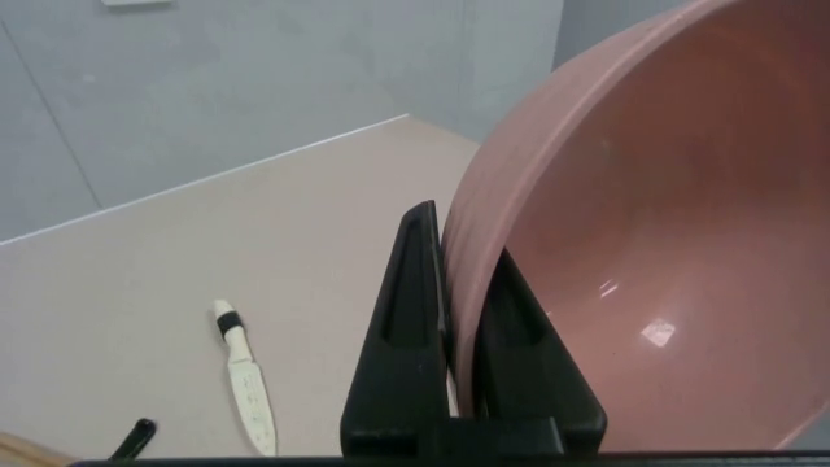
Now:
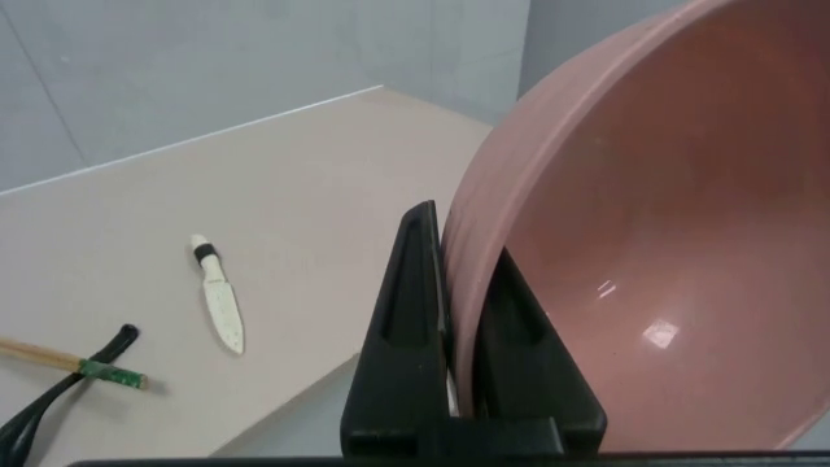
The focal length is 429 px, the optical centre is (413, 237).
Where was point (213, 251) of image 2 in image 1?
[238, 320]
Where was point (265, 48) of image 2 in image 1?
[287, 82]
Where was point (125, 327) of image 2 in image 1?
[140, 423]
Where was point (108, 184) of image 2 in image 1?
[120, 232]
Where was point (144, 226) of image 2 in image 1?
[160, 285]
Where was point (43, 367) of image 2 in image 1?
out of view
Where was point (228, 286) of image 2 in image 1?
[256, 367]
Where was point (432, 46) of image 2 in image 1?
[456, 74]
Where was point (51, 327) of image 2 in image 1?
[58, 420]
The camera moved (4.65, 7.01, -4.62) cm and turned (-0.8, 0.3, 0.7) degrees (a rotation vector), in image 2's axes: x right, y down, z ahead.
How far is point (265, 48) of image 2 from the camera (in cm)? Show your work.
In image 1: (287, 82)
Lens distortion: small
Corrected for the turn = (287, 82) rotated by (0.8, -0.3, -0.7) degrees = (282, 77)
Disparity in y = 77 - 48 = 29 px
Pixels from centre = 77 - 237 = -160 px
Depth = (focal length × move down - pixels from centre × move ahead) / disparity = (429 × 7.01 - (-160) × (-4.62)) / 29 = (3007.29 - 739.2) / 29 = 2268.09 / 29 = 78.2 cm
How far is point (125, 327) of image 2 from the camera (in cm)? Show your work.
In image 1: (140, 423)
Lens distortion: small
Corrected for the turn = (140, 423) rotated by (0.8, -0.3, -0.7) degrees = (141, 420)
Disparity in y = 420 - 327 = 93 px
Pixels from centre = 420 - 237 = 183 px
Depth = (focal length × move down - pixels from centre × move ahead) / disparity = (429 × 7.01 - 183 × (-4.62)) / 93 = (3007.29 - (-845.46)) / 93 = 3852.75 / 93 = 41.4 cm
